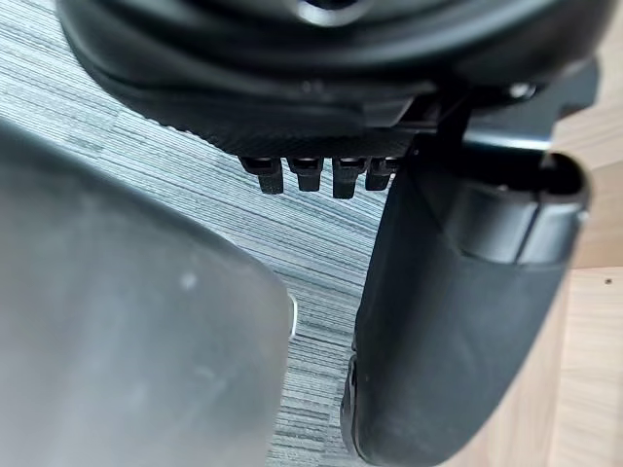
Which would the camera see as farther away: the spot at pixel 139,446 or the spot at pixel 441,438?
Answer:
the spot at pixel 139,446
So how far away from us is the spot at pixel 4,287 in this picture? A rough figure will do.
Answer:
about 6 cm
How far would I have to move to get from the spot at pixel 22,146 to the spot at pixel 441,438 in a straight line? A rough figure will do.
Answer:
about 12 cm
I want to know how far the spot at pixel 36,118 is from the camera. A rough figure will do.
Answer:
about 41 cm
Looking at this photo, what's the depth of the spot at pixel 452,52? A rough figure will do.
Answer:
about 4 cm
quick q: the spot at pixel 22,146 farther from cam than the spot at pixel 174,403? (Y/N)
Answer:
N
